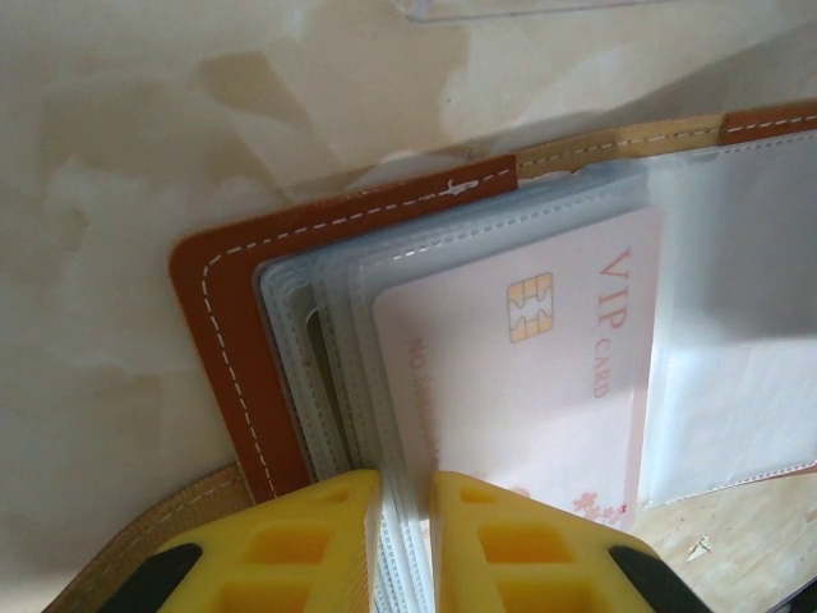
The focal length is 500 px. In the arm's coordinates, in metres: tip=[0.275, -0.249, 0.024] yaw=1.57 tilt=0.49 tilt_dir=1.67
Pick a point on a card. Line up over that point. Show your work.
Card: pixel (515, 350)
Spot straight below the gripper: (404, 494)
Error right in the image ≈ 0.019 m
Error up in the image ≈ 0.028 m
Image right, in the arm's axes = (cos(yaw), sin(yaw)) = (cos(1.57), sin(1.57)) = (0.001, 1.000)
Image up, in the arm's axes = (-sin(yaw), cos(yaw)) = (-1.000, 0.001)
Move = error right × image right + error up × image up = 0.019 × (0.001, 1.000) + 0.028 × (-1.000, 0.001) = (-0.028, 0.019) m
Goal = tip + move = (0.275, -0.249) + (-0.028, 0.019) = (0.247, -0.230) m
Length of the move = √((-0.028)² + 0.019²) = 0.034 m
Lined up before moving (within 0.02 m)? 0.034 ≥ 0.02, so no
